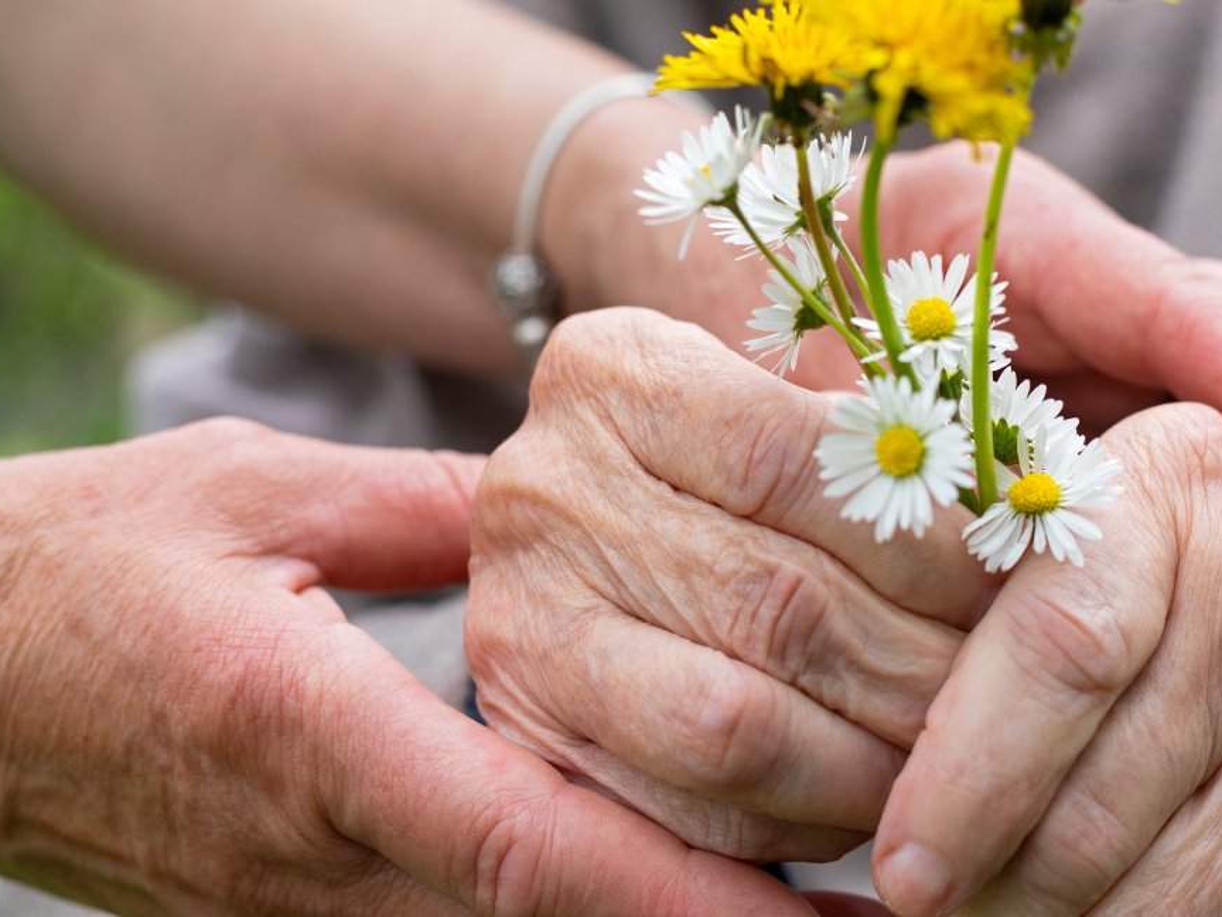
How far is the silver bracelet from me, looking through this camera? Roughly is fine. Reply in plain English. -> About 244 mm.
